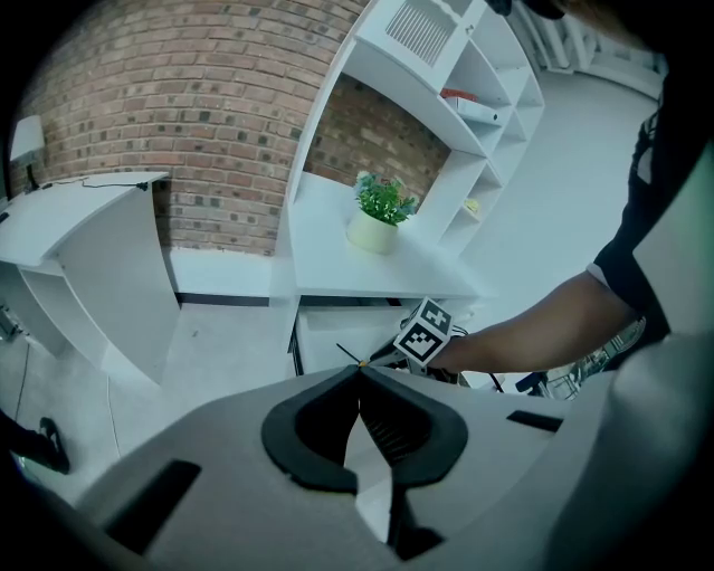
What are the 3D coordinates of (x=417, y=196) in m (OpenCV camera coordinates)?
(0.365, -0.541, 0.919)

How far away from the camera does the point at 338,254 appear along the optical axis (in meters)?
0.34

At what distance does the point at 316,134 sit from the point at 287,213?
0.46 metres

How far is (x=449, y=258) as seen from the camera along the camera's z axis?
2.533 feet

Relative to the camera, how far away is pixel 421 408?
0.05m

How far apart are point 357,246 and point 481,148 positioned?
0.72 m

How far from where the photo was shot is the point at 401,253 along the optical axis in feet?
1.65

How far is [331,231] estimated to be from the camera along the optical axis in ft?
1.34

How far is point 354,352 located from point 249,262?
0.76m

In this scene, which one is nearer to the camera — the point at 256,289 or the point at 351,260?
the point at 351,260

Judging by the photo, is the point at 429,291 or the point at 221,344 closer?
the point at 429,291

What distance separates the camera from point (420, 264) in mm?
502

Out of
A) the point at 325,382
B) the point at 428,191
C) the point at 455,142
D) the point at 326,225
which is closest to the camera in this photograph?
the point at 325,382

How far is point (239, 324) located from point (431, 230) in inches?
46.83

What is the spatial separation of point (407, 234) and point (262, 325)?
3.088 feet

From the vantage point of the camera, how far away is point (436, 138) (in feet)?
2.25

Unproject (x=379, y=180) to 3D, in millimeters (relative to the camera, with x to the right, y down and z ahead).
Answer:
(54, -253, 365)

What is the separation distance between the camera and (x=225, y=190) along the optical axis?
0.56 metres

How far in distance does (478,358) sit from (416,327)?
0.10m

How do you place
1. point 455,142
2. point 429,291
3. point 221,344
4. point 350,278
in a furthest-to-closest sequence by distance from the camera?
1. point 221,344
2. point 455,142
3. point 429,291
4. point 350,278

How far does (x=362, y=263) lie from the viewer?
0.35m

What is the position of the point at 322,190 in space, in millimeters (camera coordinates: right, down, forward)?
(-143, -393, 635)

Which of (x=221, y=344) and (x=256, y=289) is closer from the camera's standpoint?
(x=221, y=344)
